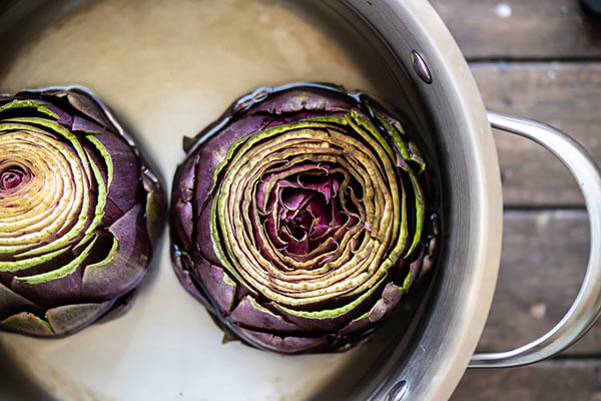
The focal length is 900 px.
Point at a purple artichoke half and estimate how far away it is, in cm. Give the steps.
Position in the image: (301, 219)
Endpoints: (260, 347), (339, 88)
Span in pixels = √((339 − 260)² + (347 − 88)²) = 271 px
Actual span ≈ 10.0 cm
Distance from the camera = focal length × actual span ÷ span in pixels = 900 × 10.0 ÷ 271 = 33.2 cm
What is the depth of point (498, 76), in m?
0.389
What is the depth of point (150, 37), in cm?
37.0
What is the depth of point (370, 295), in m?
0.331
